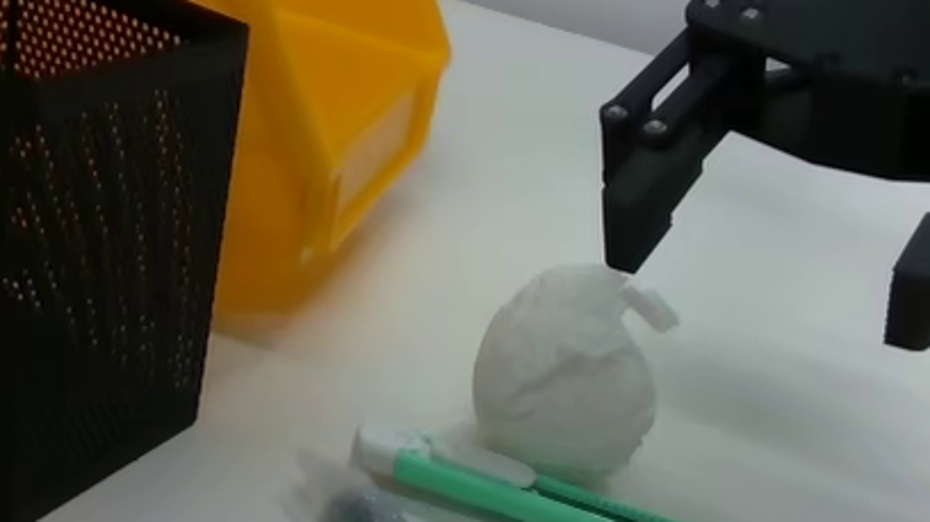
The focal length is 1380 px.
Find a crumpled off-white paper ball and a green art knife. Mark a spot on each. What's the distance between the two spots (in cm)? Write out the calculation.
Crumpled off-white paper ball: pixel (564, 377), depth ~ 35.4 cm
Green art knife: pixel (602, 514), depth ~ 36.3 cm
Offset across the image ~ 3.8 cm
Depth offset = 36.3 - 35.4 = 0.9 cm
Straight-line distance = sqrt(offset across the image**2 + depth offset**2) = sqrt(3.8**2 + 0.9**2) = 3.9 cm
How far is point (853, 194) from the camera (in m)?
0.642
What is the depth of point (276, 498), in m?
0.352
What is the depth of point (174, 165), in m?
0.312
